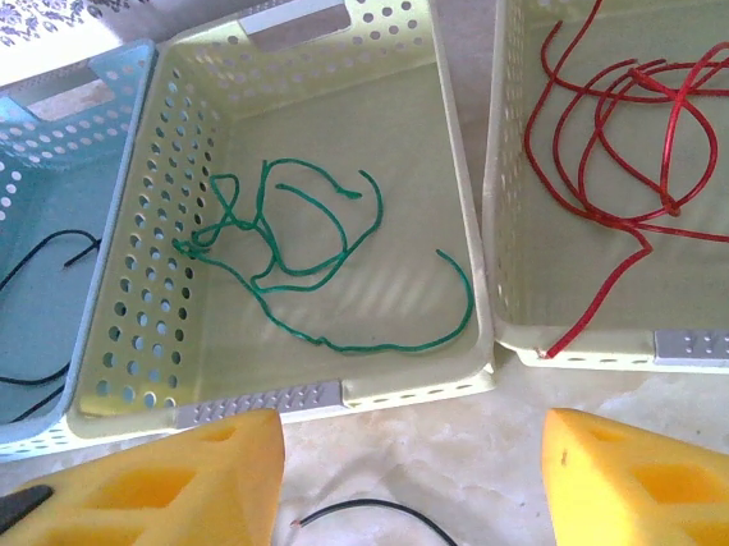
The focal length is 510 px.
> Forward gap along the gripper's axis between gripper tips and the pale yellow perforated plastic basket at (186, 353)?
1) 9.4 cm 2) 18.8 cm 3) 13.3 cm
2)
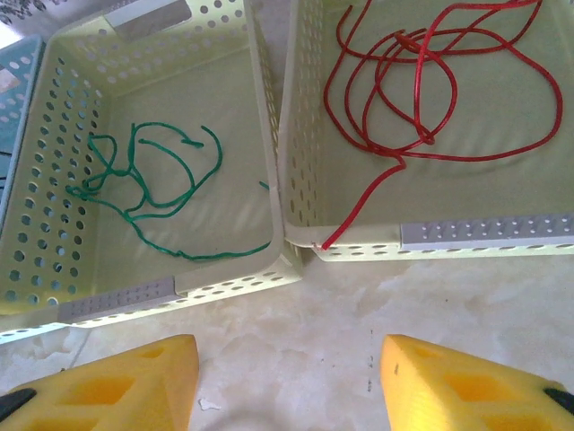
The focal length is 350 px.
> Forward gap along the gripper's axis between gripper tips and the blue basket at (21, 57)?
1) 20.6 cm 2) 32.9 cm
2)
